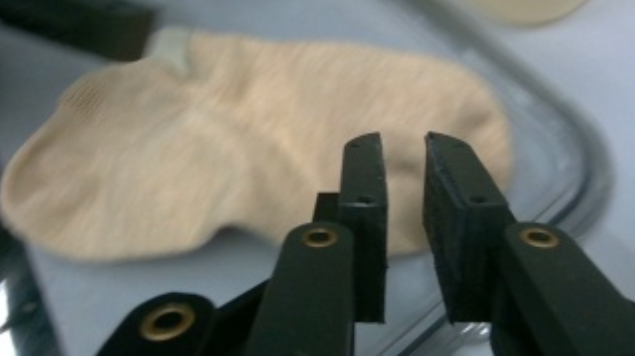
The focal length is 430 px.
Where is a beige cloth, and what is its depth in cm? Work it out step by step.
Pixel: (176, 152)
Opposite edges: (21, 150), (509, 139)
Size in the image = √((509 - 21)² + (150 - 139)²) = 488 px
True size ≈ 14.7 cm
Distance from the camera = focal length · true size / size in the image = 430 · 14.7 / 488 = 13.0 cm
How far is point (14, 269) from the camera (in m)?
0.14
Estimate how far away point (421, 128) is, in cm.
12.4
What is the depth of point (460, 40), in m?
0.17
